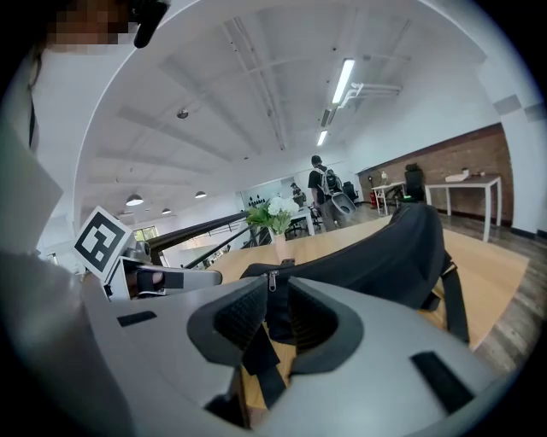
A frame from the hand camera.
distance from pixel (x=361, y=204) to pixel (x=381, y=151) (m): 2.5
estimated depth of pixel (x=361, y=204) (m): 4.8
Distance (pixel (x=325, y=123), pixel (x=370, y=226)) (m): 3.5
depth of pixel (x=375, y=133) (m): 2.8
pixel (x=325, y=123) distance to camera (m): 2.9
